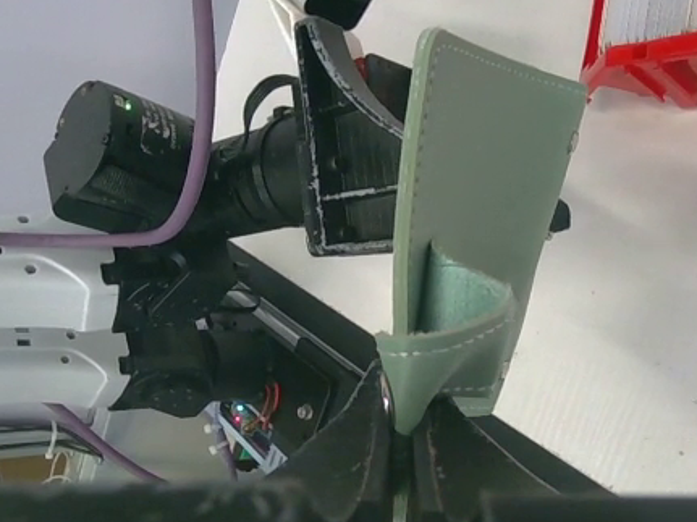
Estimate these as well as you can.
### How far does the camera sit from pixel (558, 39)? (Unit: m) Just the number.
0.409

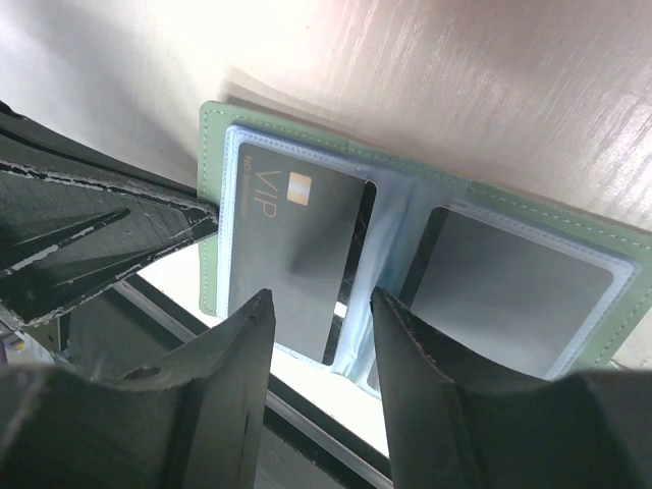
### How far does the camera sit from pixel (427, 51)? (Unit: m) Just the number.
0.117

